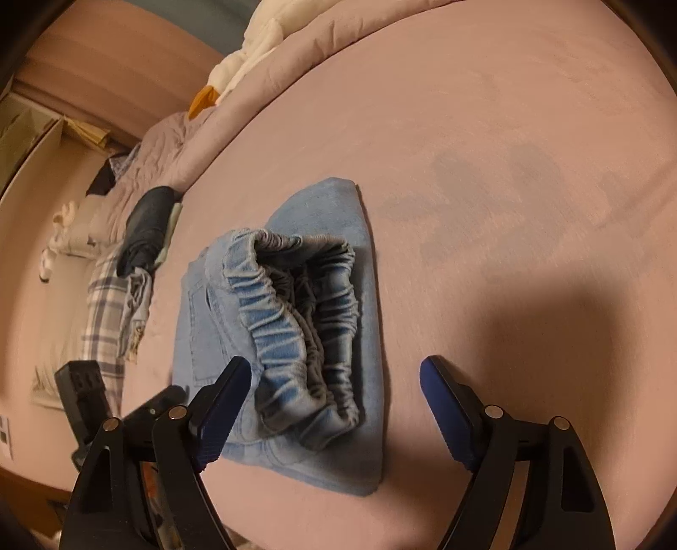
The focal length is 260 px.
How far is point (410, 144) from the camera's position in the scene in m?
0.135

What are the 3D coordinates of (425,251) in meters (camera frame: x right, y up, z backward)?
(0.040, 0.018, -0.113)

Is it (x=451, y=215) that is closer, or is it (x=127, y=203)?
(x=451, y=215)

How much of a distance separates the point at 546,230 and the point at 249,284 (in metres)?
0.119

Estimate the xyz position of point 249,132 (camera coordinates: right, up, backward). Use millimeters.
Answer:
(-153, 276, -375)

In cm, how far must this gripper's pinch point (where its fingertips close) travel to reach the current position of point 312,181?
13.7

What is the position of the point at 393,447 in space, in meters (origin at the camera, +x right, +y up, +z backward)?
(0.024, -0.067, -0.094)

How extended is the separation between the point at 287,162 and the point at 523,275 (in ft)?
0.745

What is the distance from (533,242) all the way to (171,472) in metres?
0.139

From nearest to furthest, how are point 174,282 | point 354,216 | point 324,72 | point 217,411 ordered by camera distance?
point 217,411 → point 354,216 → point 324,72 → point 174,282

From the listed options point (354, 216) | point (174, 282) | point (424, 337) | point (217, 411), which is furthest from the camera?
point (174, 282)

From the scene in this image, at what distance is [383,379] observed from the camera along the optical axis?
0.353 ft

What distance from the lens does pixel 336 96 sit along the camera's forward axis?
0.221 m

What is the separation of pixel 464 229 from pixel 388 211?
4.4 centimetres

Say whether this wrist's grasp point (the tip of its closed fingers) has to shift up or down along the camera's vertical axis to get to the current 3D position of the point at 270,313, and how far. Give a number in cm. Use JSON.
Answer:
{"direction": "up", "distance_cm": 2.8}

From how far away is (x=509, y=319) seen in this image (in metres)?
0.081

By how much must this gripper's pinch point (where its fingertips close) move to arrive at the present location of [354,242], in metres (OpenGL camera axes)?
(0.008, 0.061, -0.005)

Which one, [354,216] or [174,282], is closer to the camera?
[354,216]

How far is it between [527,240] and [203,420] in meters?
0.133

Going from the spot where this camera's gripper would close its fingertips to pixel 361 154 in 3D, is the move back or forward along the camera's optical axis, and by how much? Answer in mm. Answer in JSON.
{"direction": "forward", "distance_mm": 32}

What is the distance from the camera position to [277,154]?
25.7 cm

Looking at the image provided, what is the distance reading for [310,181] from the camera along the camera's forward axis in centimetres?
19.2

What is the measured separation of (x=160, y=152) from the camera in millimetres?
735

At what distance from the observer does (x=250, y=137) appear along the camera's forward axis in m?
0.359

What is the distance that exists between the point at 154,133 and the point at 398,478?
1339 millimetres

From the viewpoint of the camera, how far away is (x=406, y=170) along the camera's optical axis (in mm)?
132

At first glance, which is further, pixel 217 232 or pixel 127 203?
pixel 127 203
